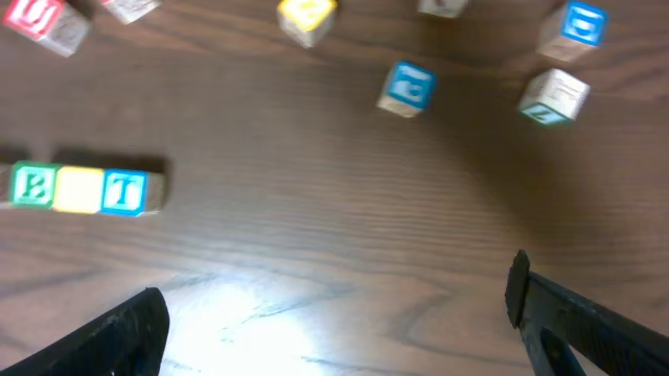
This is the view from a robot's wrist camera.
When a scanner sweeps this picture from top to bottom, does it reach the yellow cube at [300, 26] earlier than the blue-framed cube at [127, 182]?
yes

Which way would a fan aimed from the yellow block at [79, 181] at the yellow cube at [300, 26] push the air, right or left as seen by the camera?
right

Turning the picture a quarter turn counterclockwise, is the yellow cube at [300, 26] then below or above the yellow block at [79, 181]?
above

